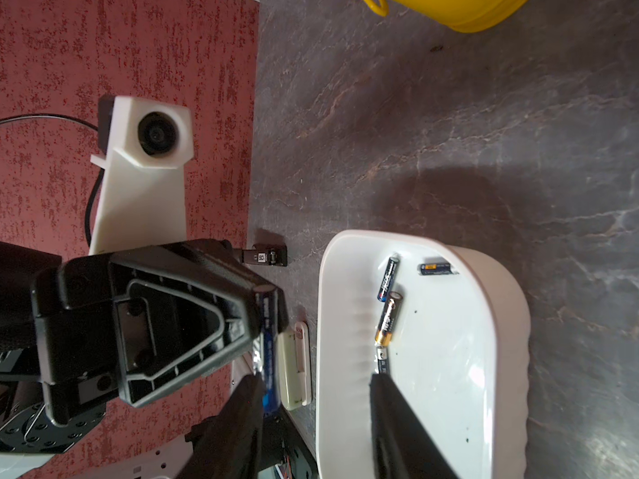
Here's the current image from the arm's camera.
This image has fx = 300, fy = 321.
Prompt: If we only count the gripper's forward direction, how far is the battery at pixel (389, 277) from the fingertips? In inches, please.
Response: Around 6.7in

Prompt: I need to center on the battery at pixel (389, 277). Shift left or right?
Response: Right

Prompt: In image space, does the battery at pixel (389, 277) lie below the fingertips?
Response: No

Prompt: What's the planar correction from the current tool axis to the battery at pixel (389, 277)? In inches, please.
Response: 2.9in to the right, 3.3in down

